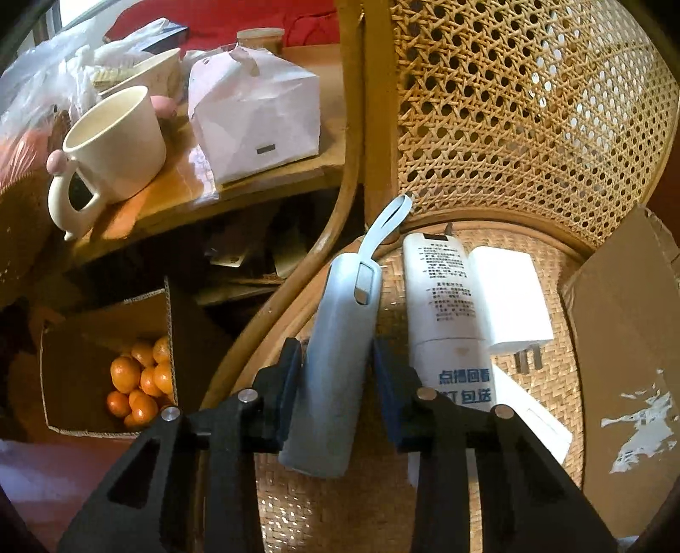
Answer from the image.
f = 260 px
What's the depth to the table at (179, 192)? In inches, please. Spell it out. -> eight inches
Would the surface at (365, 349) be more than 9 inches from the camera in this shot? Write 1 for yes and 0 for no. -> 0
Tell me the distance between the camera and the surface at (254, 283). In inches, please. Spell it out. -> seventeen inches
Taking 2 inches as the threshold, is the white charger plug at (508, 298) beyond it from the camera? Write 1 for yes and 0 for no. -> 1
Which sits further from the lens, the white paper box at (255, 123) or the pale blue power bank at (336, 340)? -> the white paper box
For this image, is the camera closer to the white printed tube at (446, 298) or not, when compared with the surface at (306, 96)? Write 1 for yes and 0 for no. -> 1
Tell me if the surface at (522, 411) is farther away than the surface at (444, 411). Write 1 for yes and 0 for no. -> 1
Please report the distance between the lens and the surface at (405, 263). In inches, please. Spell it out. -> six inches
